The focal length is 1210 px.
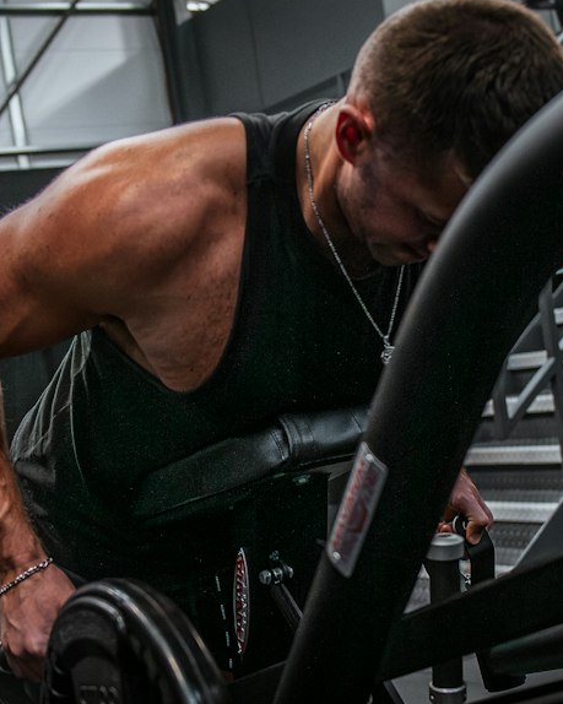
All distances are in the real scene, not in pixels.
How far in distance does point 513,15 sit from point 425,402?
590 millimetres

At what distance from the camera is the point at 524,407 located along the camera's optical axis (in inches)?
170

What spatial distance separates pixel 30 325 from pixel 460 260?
32.2 inches

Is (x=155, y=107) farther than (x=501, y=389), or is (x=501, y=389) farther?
(x=155, y=107)

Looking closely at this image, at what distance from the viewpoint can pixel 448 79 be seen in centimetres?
124

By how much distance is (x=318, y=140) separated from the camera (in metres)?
1.49

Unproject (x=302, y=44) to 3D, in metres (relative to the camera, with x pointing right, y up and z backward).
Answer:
(0.17, 2.37, -9.80)

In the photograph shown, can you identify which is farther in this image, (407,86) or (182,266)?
(182,266)

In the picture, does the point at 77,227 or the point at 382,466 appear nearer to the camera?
the point at 382,466

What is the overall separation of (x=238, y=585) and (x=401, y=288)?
45 cm

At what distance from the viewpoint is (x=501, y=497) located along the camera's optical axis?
4.63 metres

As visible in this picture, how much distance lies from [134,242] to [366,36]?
7932mm

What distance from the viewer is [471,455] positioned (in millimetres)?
5023

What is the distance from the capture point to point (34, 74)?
433 inches

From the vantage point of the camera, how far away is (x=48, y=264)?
1477 millimetres

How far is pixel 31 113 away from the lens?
10931 mm

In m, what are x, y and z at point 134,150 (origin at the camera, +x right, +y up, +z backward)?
(-0.18, 0.24, -1.53)

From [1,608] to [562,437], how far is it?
2.85 meters

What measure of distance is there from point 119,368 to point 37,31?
10.1 m

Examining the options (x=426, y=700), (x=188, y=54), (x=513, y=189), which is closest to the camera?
(x=513, y=189)

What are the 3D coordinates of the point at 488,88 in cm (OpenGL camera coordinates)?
(21, 26, -122)

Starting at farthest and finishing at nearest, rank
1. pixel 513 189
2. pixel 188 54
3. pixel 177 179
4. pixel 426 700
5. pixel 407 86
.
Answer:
1. pixel 188 54
2. pixel 426 700
3. pixel 177 179
4. pixel 407 86
5. pixel 513 189

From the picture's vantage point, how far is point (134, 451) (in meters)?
1.59
